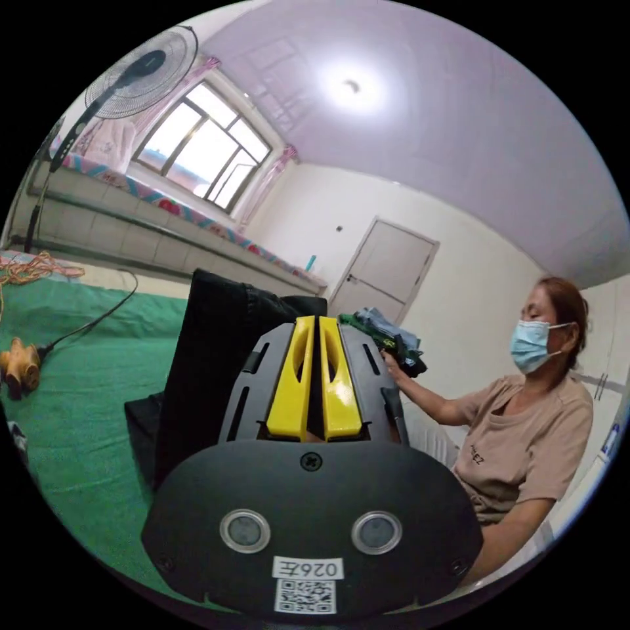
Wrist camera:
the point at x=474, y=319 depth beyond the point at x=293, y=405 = 7 feet.
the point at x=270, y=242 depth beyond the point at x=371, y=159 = 3 feet.
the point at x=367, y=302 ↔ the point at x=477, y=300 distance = 6 feet.
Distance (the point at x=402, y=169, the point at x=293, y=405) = 12 feet.
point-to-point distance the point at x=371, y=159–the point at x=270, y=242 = 8 feet.
